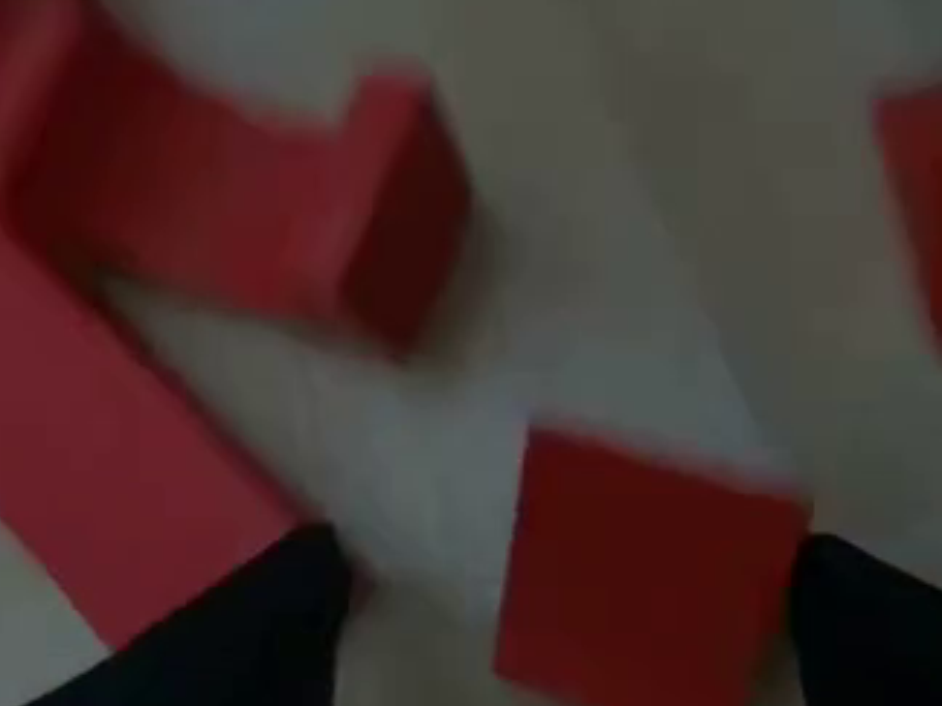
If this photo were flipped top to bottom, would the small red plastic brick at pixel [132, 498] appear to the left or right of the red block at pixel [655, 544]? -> left
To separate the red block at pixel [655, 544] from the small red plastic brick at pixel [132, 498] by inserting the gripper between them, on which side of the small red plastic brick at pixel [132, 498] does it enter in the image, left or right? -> right
